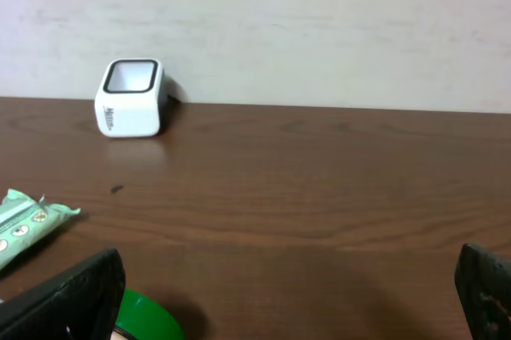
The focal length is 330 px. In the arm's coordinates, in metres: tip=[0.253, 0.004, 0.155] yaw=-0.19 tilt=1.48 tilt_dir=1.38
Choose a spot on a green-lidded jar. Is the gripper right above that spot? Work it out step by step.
Green-lidded jar: at (145, 321)
Spot straight below the gripper: below the image
Offset right in the image ≈ -0.079 m
Offset up in the image ≈ 0.052 m
Image right, in the arm's axes = (cos(yaw), sin(yaw)) = (cos(-0.19), sin(-0.19)) = (0.982, -0.189)
Image up, in the arm's axes = (-sin(yaw), cos(yaw)) = (0.189, 0.982)
Move = offset right × image right + offset up × image up = -0.079 × (0.982, -0.189) + 0.052 × (0.189, 0.982) = (-0.068, 0.066) m
Goal = tip + move = (0.253, 0.004) + (-0.068, 0.066) = (0.185, 0.070) m
Distance to move = √((-0.068)² + 0.066²) = 0.095 m
Lined up (within 0.02 m)? 0.095 ≥ 0.02, so no
